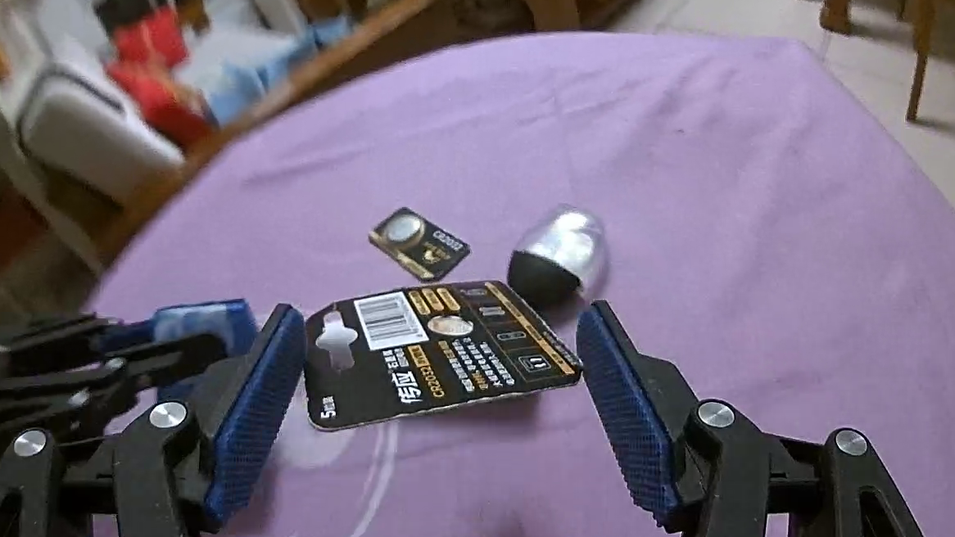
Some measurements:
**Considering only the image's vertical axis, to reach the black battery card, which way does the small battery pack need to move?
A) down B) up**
A) down

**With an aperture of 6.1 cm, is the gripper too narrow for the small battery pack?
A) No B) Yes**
A) No

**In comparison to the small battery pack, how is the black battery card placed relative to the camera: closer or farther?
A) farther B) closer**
B) closer

